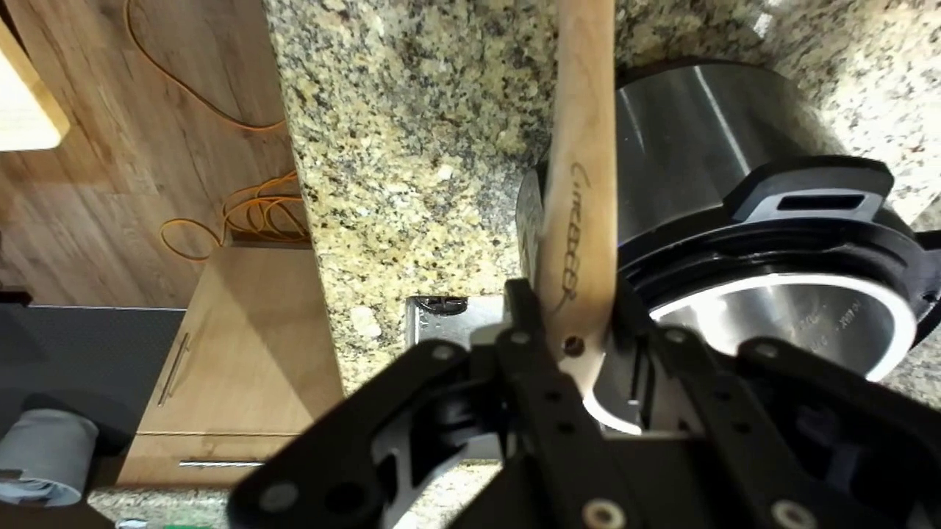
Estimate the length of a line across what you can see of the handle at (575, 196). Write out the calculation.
Real size ≈ 2.0 cm
Edges: (546, 195), (615, 198)
Apparent size = sqrt((615 - 546)^2 + (198 - 195)^2) = 69 px
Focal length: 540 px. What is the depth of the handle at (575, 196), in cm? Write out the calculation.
Distance from the camera = focal length * real size / apparent size = 540 * 2.0 / 69 = 15.7 cm
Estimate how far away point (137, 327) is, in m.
2.165
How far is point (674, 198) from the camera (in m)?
0.301
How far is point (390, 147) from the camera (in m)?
0.467
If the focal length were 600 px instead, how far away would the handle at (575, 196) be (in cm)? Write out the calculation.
Distance from the camera = focal length * real size / apparent size = 600 * 2.0 / 69 = 17.4 cm
